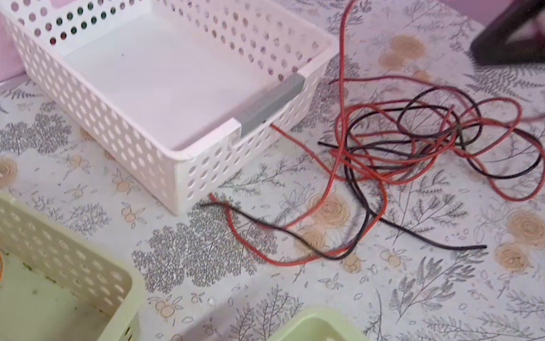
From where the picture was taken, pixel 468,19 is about 646 mm away.
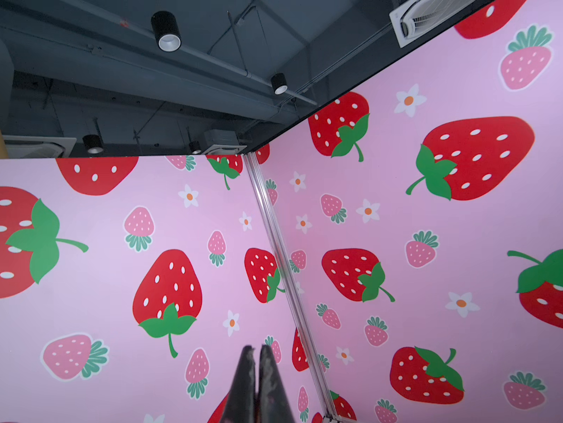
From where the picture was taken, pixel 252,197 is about 832 mm away.
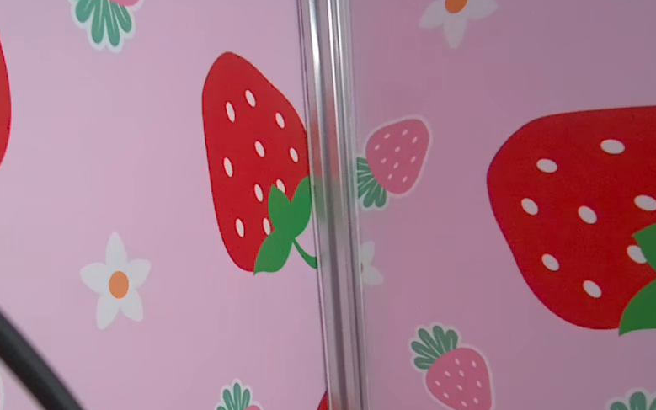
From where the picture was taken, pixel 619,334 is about 516 mm away.
